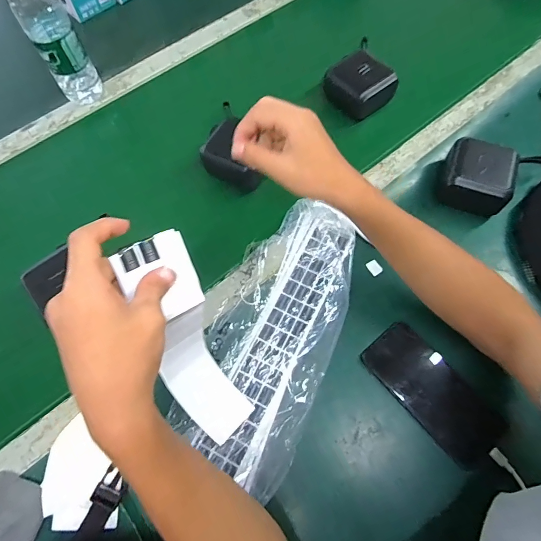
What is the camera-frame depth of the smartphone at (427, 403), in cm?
42.9
